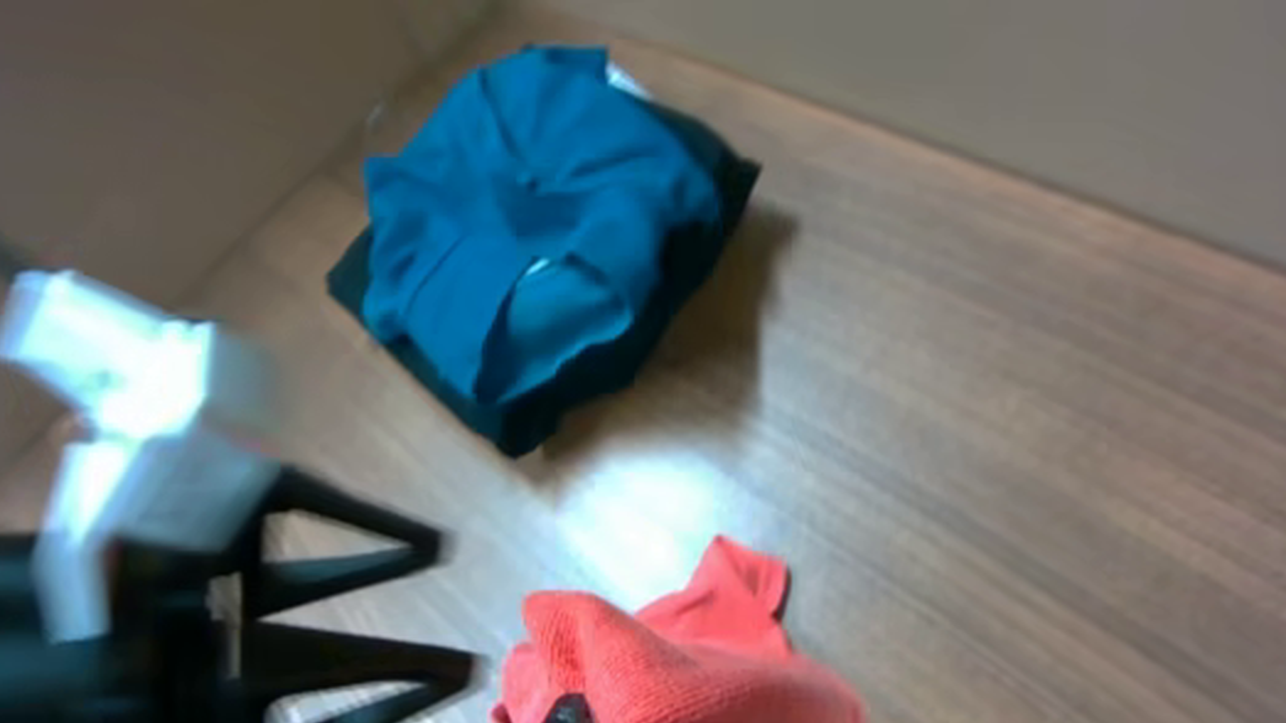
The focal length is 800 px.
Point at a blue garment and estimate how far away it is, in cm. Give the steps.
Location: (544, 170)
Edges: (389, 342), (649, 109)
Size in the image = sqrt((649 - 389)**2 + (342 - 109)**2) = 349 px
Physical size ~ 23.6 cm
Distance from the camera = focal length * physical size / size in the image = 800 * 23.6 / 349 = 54.1 cm
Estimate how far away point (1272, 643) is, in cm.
36.6
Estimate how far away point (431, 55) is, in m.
0.850
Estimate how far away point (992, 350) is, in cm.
47.9
